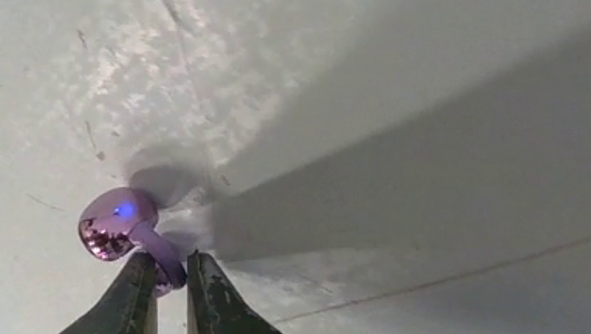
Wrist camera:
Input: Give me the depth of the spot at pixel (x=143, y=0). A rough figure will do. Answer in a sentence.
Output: The distance from the camera to the spot at pixel (x=143, y=0) is 5 in.
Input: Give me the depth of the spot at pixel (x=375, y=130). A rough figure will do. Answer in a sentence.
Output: The distance from the camera to the spot at pixel (x=375, y=130) is 4 in.
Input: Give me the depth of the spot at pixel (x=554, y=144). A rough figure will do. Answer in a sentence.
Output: The distance from the camera to the spot at pixel (x=554, y=144) is 4 in.
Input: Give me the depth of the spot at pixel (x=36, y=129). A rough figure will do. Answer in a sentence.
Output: The distance from the camera to the spot at pixel (x=36, y=129) is 6 in.
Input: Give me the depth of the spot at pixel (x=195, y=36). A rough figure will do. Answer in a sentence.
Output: The distance from the camera to the spot at pixel (x=195, y=36) is 4 in.
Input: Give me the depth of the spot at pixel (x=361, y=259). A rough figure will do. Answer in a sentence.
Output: The distance from the camera to the spot at pixel (x=361, y=259) is 5 in.
